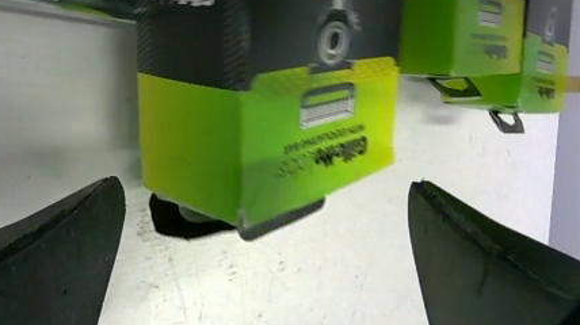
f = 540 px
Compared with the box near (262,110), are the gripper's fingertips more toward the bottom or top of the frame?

Bottom.

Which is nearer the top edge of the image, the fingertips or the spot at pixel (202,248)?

The fingertips.

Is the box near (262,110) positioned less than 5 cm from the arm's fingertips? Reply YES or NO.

YES.

